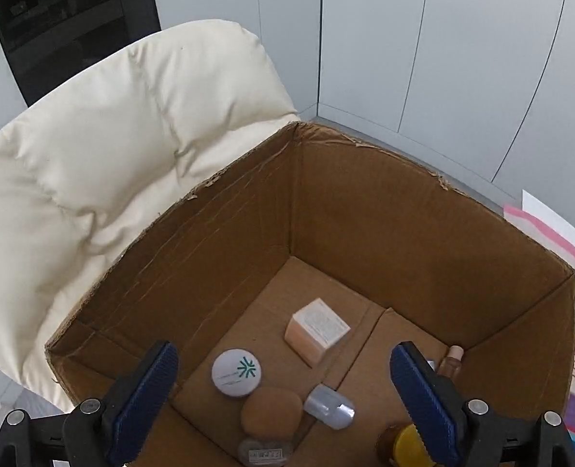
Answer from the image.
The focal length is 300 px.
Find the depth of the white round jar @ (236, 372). About 0.309 meters.
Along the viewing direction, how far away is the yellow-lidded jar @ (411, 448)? It's about 0.214 meters away.
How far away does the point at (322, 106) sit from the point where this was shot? Depth: 1.471 meters.
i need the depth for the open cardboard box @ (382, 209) 0.280 meters, roughly.
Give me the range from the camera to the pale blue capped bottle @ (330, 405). I'd say 0.283 meters.
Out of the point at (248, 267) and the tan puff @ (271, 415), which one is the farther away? It's the point at (248, 267).
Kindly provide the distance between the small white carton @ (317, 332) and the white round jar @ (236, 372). Around 0.106 meters, point to point.
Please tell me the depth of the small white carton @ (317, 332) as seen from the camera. 0.294 meters from the camera.
